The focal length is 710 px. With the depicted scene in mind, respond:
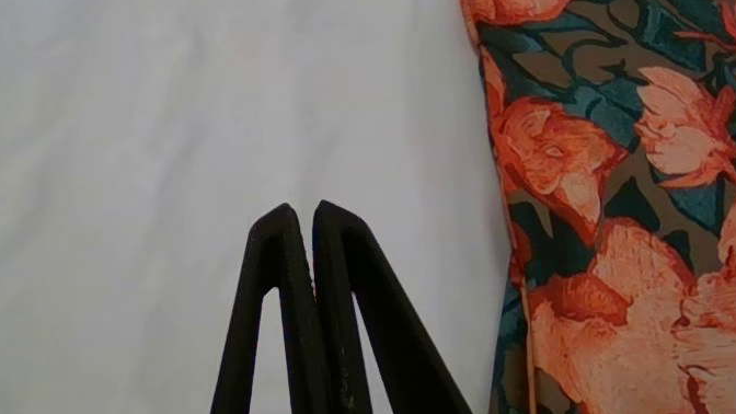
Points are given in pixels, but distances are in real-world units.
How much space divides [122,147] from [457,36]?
0.189 m

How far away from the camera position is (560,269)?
0.312 metres

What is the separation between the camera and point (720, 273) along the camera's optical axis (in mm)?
326

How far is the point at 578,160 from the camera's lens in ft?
1.128

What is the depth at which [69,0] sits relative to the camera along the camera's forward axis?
400 mm

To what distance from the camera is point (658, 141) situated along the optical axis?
0.362 metres

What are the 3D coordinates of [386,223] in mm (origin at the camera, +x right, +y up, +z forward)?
(7, -8, 336)

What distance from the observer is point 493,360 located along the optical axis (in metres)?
0.303

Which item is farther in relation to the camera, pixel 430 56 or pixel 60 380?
pixel 430 56

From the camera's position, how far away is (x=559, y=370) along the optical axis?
0.951 ft

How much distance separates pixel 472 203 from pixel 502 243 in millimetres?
24

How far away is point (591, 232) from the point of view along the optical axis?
0.327m

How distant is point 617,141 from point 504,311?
0.343 ft

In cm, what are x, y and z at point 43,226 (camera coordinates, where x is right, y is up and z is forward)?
(-15.6, -0.9, 32.3)

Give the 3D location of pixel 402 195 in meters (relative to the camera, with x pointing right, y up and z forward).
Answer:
(0.015, 0.005, 0.345)

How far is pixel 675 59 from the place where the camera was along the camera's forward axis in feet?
1.292

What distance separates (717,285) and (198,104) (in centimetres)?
25.1

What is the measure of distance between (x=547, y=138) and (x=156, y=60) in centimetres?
20.4

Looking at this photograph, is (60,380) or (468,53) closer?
(60,380)

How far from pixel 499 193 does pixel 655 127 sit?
82mm
